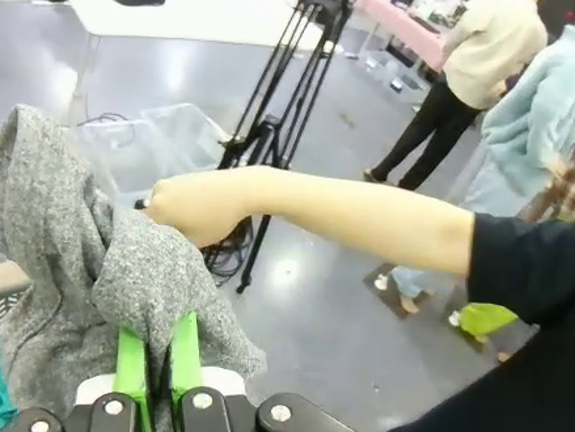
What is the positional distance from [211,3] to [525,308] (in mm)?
1720

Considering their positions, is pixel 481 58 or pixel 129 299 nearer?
pixel 129 299

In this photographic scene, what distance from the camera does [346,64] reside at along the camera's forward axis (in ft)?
13.592

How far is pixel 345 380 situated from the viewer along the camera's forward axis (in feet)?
5.910

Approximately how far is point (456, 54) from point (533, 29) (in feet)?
1.206

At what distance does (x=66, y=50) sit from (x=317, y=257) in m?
1.945

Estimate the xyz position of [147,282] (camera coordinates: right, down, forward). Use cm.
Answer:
(-3.8, 1.8, 12.5)

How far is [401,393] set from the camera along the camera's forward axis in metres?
1.851

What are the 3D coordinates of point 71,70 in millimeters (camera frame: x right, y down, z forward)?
(-1222, -846, 2421)

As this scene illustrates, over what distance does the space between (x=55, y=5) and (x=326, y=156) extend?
2266 mm

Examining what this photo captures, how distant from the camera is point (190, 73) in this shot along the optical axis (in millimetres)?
3098

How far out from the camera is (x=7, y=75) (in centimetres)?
217.4

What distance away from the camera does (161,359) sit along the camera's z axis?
0.124m

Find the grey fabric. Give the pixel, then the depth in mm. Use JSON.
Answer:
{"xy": [68, 253], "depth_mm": 124}

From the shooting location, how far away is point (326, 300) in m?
2.073

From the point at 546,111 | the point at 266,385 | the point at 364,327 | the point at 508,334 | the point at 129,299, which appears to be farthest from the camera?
the point at 508,334

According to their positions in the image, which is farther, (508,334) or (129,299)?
(508,334)

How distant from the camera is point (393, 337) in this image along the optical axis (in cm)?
206.7
